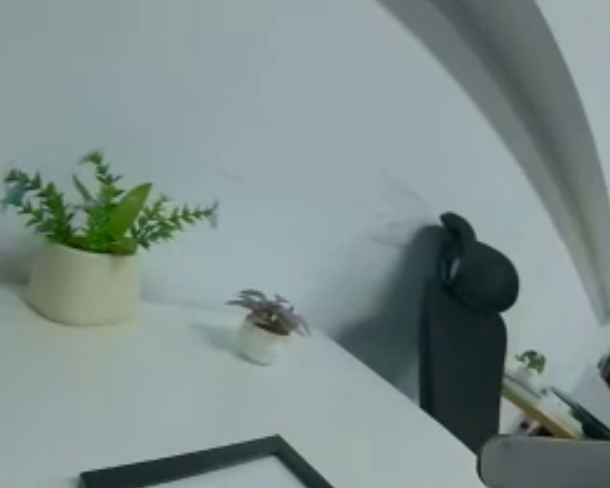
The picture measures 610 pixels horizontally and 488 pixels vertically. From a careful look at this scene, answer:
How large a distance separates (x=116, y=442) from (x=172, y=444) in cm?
3.9

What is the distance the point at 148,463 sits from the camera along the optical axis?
150mm

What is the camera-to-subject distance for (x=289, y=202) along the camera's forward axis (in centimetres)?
59.5

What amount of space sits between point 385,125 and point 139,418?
2.110ft

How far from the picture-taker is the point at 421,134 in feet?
2.477

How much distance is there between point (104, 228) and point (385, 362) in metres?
0.761

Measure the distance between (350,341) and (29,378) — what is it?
0.676 metres

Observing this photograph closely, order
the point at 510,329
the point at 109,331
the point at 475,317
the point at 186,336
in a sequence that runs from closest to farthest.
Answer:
1. the point at 109,331
2. the point at 186,336
3. the point at 475,317
4. the point at 510,329

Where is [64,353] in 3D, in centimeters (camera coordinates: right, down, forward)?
(-20.0, 8.3, 24.1)

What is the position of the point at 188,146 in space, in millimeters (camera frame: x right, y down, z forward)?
(-146, -136, 472)

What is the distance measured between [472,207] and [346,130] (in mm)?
476

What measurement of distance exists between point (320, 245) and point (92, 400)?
49.9cm

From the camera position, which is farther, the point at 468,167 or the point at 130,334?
the point at 468,167

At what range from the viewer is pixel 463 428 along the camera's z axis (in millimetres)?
688

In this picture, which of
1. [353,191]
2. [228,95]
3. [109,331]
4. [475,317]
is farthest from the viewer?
[475,317]

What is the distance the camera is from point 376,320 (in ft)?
2.681

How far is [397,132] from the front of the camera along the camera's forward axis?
2.334 feet

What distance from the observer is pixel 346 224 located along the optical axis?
68.3 cm

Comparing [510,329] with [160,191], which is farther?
[510,329]

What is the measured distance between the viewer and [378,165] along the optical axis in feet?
2.301

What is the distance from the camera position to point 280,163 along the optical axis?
567 millimetres

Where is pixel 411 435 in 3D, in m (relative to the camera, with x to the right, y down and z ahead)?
(0.133, 0.205, 0.374)

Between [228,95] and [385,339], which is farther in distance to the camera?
[385,339]
